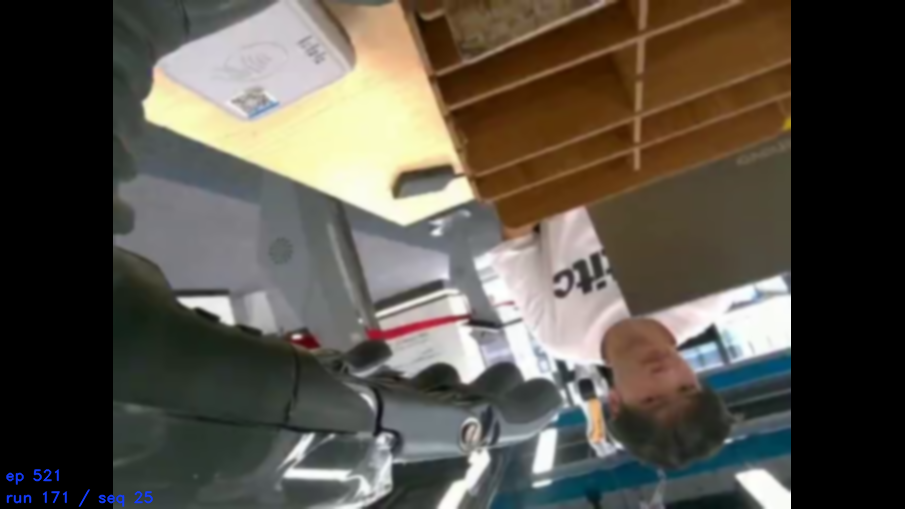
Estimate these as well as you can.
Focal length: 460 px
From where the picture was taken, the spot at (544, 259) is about 41.4 in away.
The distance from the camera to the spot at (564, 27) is 9.1 in.
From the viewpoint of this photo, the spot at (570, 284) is 40.0 in away.
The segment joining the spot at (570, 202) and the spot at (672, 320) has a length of 29.0 in.
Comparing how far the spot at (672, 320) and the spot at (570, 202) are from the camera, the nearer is the spot at (570, 202).
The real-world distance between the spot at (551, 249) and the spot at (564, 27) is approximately 32.7 in.
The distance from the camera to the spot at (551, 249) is 40.9 in.
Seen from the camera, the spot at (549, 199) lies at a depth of 12.4 in.
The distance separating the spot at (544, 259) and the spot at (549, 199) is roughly 29.6 in.
